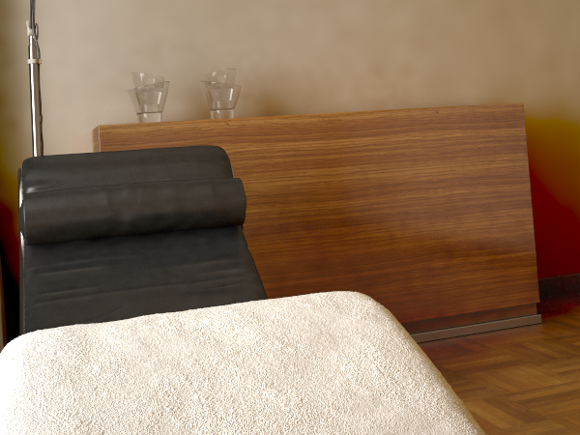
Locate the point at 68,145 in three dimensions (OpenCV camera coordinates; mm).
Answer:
(-851, -282, 3373)

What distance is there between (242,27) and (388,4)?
68 cm

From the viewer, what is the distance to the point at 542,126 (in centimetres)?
394

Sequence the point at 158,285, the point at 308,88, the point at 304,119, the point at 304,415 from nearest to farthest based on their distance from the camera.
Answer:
the point at 304,415
the point at 158,285
the point at 304,119
the point at 308,88

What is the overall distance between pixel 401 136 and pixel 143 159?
1172mm

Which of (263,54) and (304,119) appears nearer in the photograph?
(304,119)

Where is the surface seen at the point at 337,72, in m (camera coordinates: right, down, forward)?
(0.20, -0.62, 3.65)

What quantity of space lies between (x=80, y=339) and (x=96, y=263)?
3.06 ft

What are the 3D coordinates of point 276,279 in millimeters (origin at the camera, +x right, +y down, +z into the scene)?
(-44, 220, 3170)

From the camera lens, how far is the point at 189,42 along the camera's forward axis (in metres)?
3.47

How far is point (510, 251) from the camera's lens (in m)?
3.43

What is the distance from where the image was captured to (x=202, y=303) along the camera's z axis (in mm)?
2147

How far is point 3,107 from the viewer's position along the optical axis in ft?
10.8

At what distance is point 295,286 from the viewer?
10.5ft

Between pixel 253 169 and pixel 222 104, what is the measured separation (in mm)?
281

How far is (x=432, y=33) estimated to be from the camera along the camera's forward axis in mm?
3761

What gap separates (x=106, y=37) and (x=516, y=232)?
5.95 feet

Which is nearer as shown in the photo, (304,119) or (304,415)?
(304,415)

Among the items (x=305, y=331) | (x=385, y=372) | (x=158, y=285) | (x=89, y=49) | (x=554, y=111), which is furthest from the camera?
(x=554, y=111)

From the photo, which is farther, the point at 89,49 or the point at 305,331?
the point at 89,49

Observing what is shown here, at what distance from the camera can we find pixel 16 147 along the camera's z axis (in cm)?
332

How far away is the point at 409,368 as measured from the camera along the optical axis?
4.13 ft

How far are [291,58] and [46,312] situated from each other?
6.02 feet
